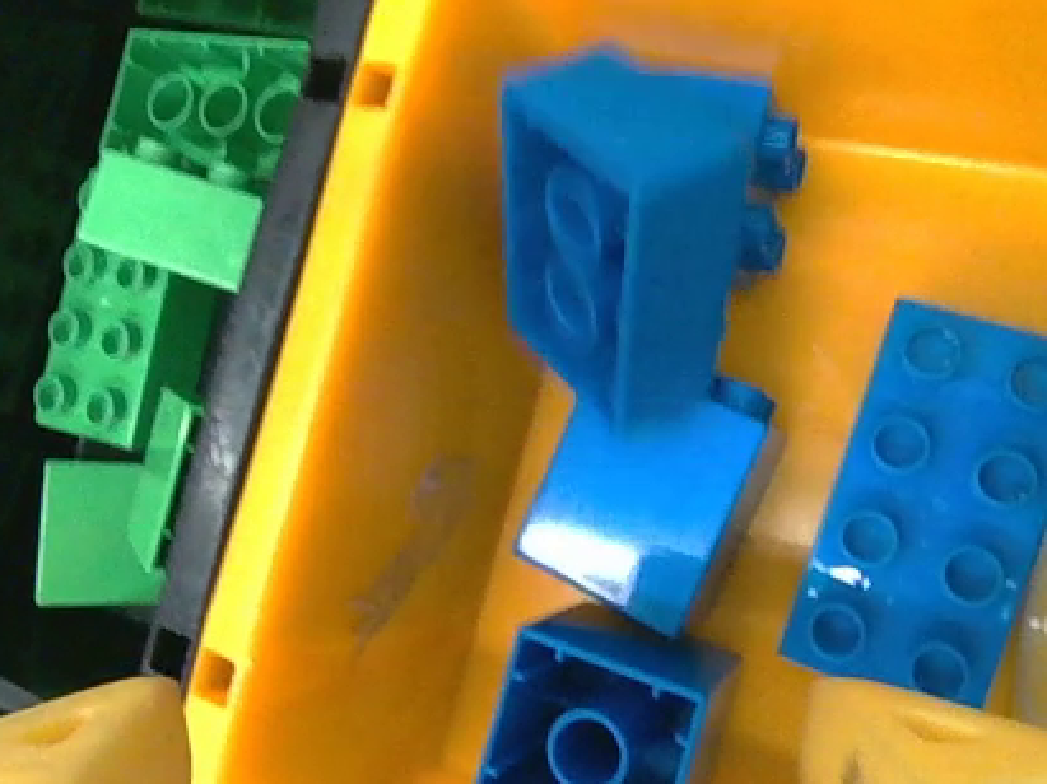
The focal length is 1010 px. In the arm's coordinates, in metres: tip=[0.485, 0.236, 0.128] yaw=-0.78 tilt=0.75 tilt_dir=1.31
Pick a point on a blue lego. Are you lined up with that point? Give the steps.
Blue lego: at (971, 418)
Going straight down, the gripper lands at: (688, 647)
Error right in the image ≈ 0.045 m
Error up in the image ≈ 0.036 m
Image right, in the arm's axes = (cos(yaw), sin(yaw)) = (cos(-0.78), sin(-0.78)) = (0.711, -0.703)
Image up, in the arm's axes = (-sin(yaw), cos(yaw)) = (0.703, 0.711)
Move = error right · image right + error up · image up = 0.045 · (0.711, -0.703) + 0.036 · (0.703, 0.711) = (0.057, -0.006) m
Target = tip + move = (0.485, 0.236) + (0.057, -0.006) = (0.542, 0.230) m
Length of the move = √(0.057² + (-0.006)²) = 0.057 m
Lined up (within 0.02 m)? 0.057 ≥ 0.02, so no
